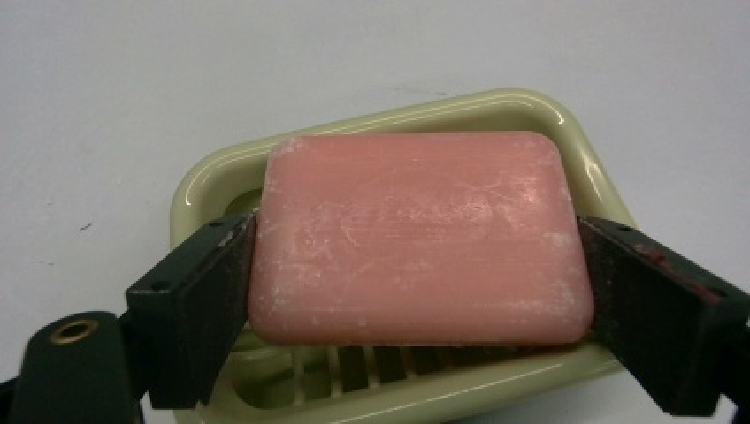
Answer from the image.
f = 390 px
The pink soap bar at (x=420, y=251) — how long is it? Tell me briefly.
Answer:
Probably 69 millimeters.
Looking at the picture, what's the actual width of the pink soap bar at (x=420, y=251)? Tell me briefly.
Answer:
Around 46 millimeters, I'd say.
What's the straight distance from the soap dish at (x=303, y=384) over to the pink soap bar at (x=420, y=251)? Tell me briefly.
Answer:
It comes to 53 millimeters.
